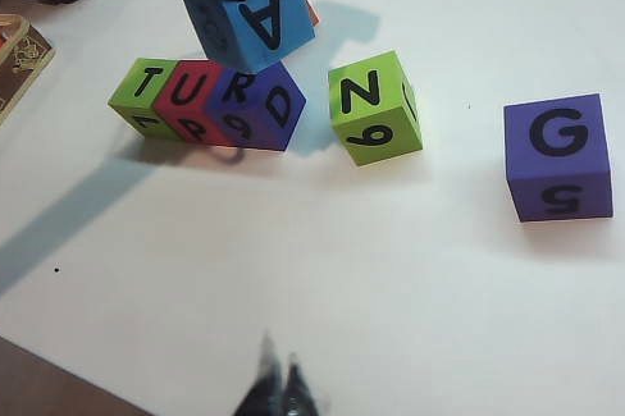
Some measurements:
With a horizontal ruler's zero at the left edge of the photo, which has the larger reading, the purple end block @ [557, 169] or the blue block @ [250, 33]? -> the purple end block
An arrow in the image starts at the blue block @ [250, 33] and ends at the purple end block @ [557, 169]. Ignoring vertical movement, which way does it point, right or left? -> right
